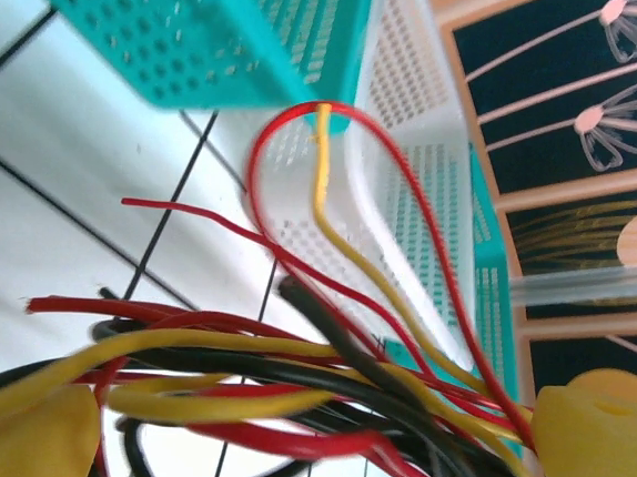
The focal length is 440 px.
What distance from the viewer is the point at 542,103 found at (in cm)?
59.9

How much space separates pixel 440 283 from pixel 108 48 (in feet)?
1.12

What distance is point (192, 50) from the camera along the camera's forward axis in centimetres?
18.7

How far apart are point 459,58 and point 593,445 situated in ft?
1.89

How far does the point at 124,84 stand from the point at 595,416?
0.798 feet

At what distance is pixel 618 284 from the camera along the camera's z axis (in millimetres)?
831

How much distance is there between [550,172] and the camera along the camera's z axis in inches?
27.08

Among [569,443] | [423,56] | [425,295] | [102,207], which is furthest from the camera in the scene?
[423,56]

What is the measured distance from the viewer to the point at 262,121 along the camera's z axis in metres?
0.34

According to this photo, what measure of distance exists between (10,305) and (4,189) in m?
0.05

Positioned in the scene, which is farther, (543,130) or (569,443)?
(543,130)

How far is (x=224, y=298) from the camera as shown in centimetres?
27.2

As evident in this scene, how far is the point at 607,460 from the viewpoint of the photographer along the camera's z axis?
7.2cm

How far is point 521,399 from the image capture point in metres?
0.81

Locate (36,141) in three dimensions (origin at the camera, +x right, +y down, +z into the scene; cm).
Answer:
(-12.1, -4.2, 18.4)

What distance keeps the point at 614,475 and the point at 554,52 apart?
592 millimetres

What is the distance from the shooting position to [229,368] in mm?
96

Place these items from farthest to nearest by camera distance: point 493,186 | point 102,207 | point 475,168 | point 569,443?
point 493,186 > point 475,168 > point 102,207 > point 569,443

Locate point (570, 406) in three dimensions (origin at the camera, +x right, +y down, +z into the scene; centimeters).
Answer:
(4.7, 3.1, 8.2)

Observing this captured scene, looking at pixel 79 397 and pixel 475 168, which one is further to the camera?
pixel 475 168

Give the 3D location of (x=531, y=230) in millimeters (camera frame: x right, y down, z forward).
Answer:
(382, -15, 797)

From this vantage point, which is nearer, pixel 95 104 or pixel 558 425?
pixel 558 425

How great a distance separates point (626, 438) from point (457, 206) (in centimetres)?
43.4
